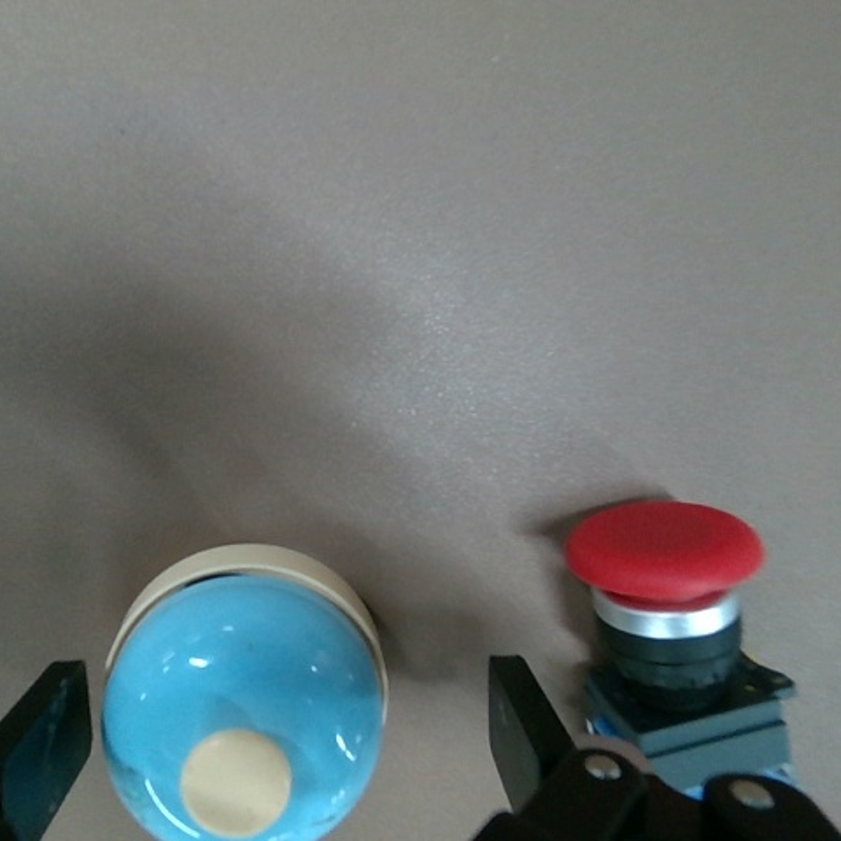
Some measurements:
gripper lateral delta to the red push button ... right 7.8 centimetres
pre-approach fingertip alignment for the glossy blue dome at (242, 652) ... left 0.7 centimetres / up 2.0 centimetres
Image up/down needed from the tool axis for the red push button ... up
